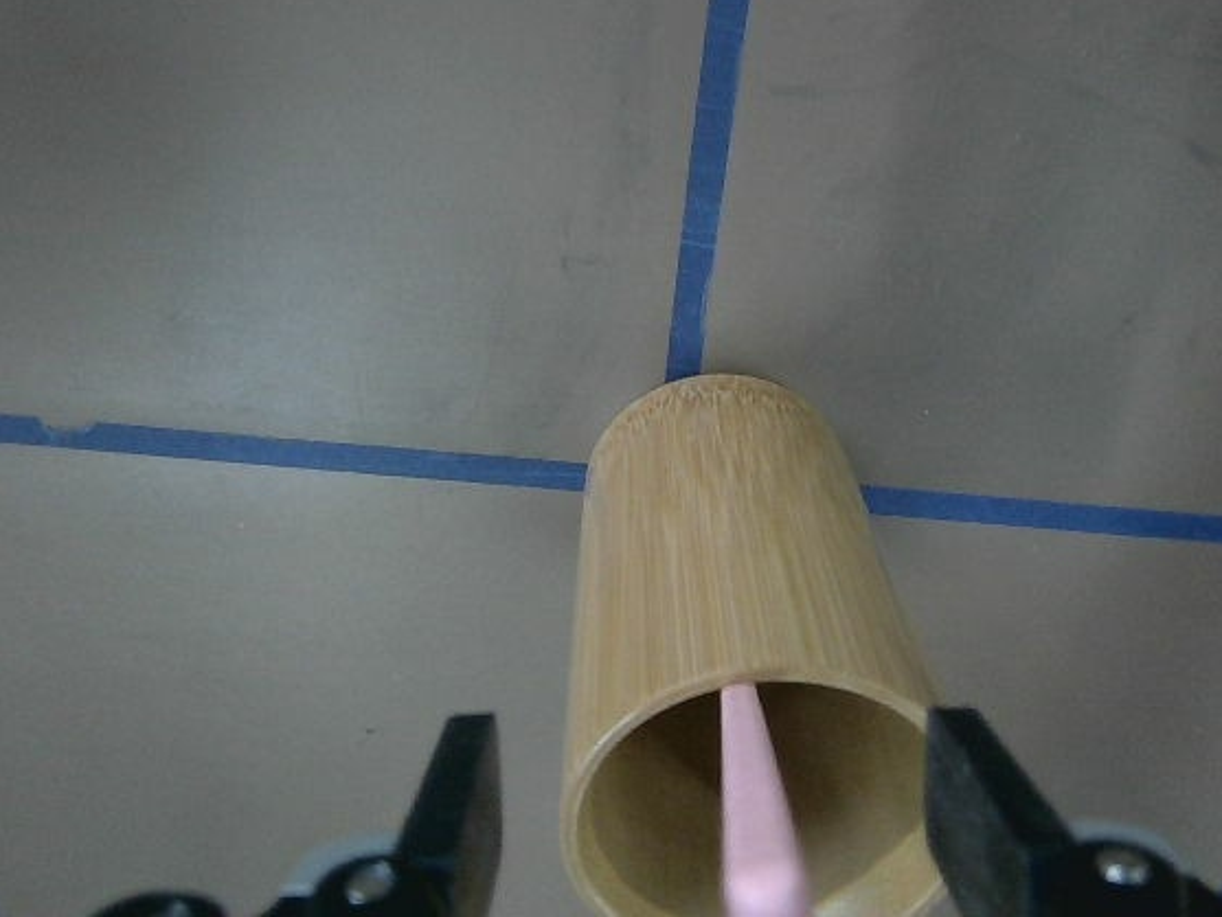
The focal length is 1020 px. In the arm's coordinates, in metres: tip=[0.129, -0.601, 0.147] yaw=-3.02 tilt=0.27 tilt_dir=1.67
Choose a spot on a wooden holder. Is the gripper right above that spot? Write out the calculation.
Wooden holder: pixel (729, 564)
Where the gripper would land: (696, 619)
Gap right in the picture ≈ 0.008 m
Gap up in the picture ≈ 0.001 m
Picture right, in the arm's axes = (cos(yaw), sin(yaw)) = (cos(-3.02), sin(-3.02)) = (-0.993, -0.121)
Picture up, in the arm's axes = (-sin(yaw), cos(yaw)) = (0.121, -0.993)
Move = gap right × picture right + gap up × picture up = 0.008 × (-0.993, -0.121) + 0.001 × (0.121, -0.993) = (-0.008, -0.002) m
Goal = tip + move = (0.129, -0.601) + (-0.008, -0.002) = (0.121, -0.603) m
Length of the move = √((-0.008)² + (-0.002)²) = 0.008 m
Lined up (within 0.02 m)? 0.008 < 0.02, so yes
